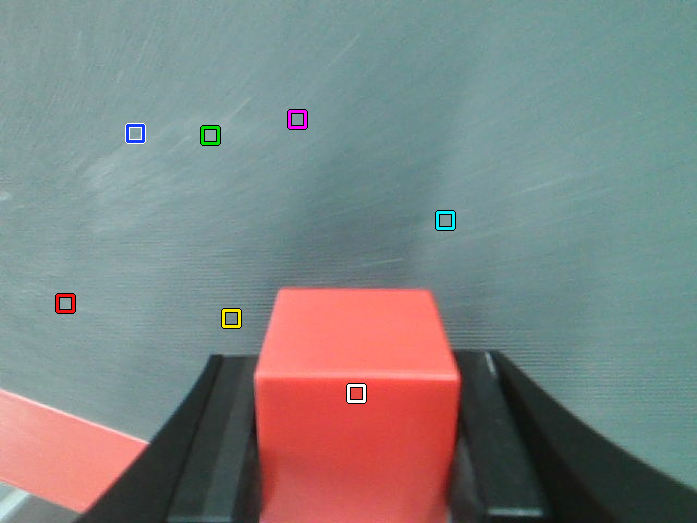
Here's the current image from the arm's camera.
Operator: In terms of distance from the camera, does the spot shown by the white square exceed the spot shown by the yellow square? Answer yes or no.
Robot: No
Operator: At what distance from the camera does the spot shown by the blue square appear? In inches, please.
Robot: 9.1 in
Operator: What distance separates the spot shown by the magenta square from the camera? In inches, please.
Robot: 9.2 in
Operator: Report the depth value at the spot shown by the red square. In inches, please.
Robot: 8.5 in
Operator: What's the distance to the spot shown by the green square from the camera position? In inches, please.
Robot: 9.1 in
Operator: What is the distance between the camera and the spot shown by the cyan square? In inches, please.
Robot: 8.7 in
